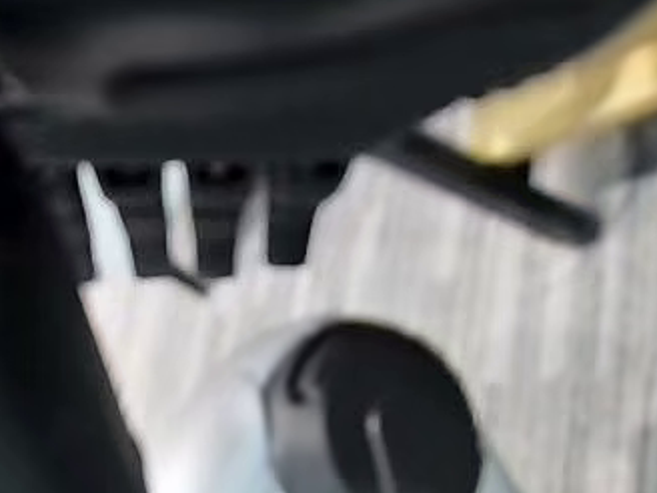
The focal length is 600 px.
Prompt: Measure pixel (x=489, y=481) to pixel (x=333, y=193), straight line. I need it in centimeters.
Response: 18

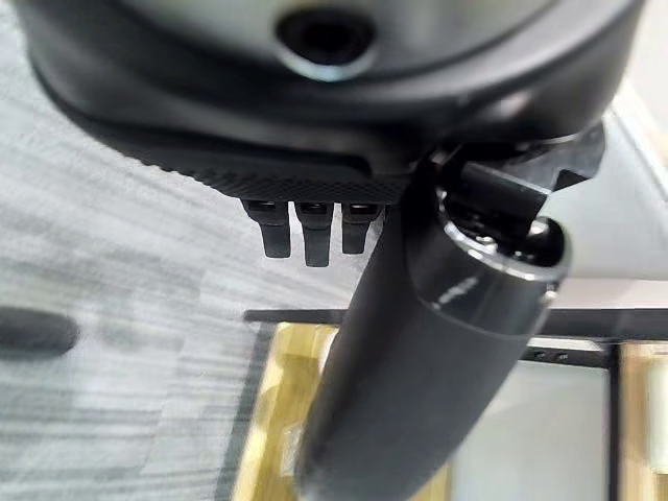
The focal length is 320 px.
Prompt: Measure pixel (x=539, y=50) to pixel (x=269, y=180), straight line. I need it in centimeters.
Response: 5

